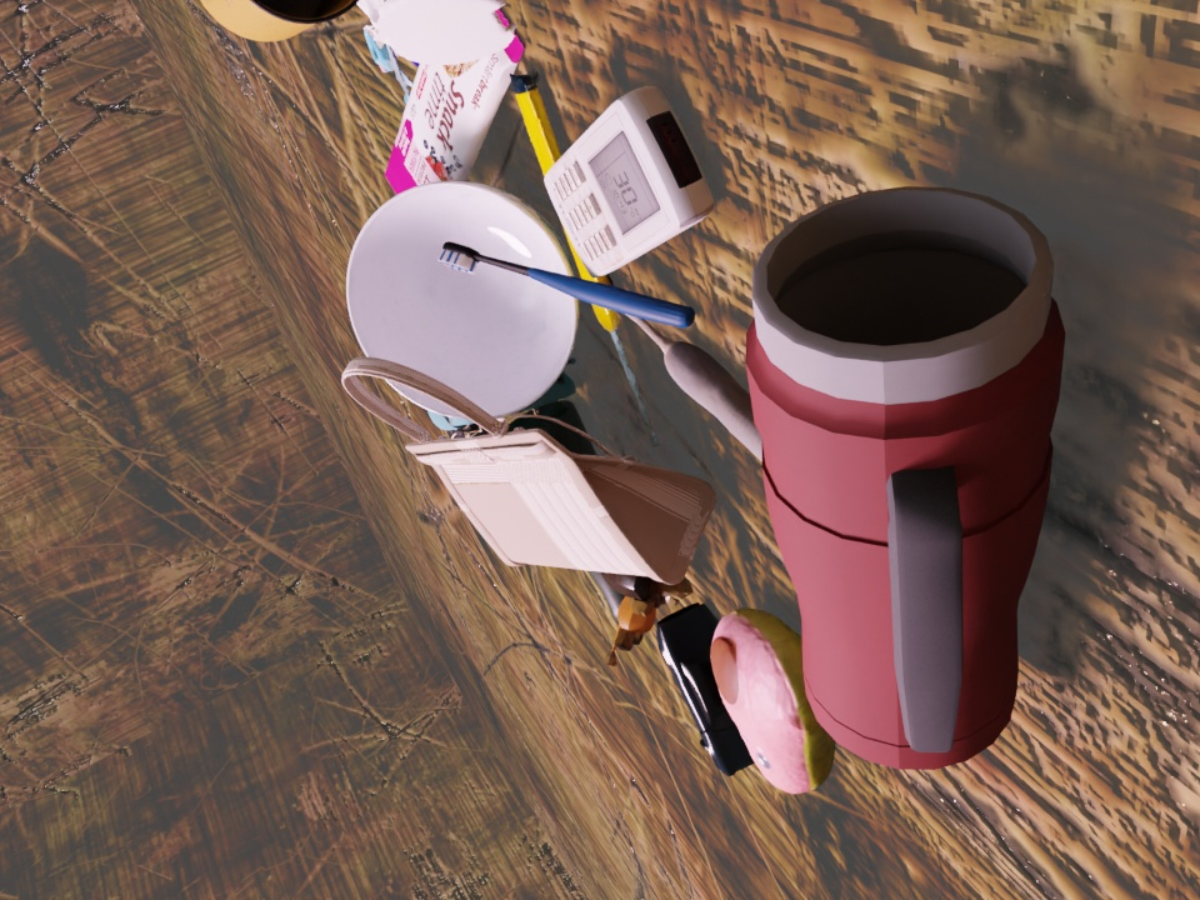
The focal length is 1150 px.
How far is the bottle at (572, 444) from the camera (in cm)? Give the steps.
Edges: (517, 418), (615, 618)
Physical span across the line of sight: about 16.0 cm
Span in pixels = sqrt((615 - 517)^2 + (618 - 418)^2) = 223 px
Depth = focal length * physical span / span in pixels = 1150 * 16.0 / 223 = 82.5 cm
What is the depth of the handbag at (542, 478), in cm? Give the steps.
Edges: (340, 382), (707, 523)
Physical span across the line of sight: about 22.9 cm
Span in pixels = sqrt((707 - 340)^2 + (523 - 382)^2) = 393 px
Depth = focal length * physical span / span in pixels = 1150 * 22.9 / 393 = 67.0 cm
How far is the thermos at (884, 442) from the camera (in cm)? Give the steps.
Edges: (902, 189), (902, 768)
Physical span across the line of sight: about 18.4 cm
Span in pixels = 768 - 189 = 579 px
Depth = focal length * physical span / span in pixels = 1150 * 18.4 / 579 = 36.5 cm
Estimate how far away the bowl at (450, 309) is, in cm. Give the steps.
Edges: (492, 187), (492, 416)
Physical span across the line of sight: about 14.0 cm
Span in pixels = 416 - 187 = 229 px
Depth = focal length * physical span / span in pixels = 1150 * 14.0 / 229 = 70.3 cm
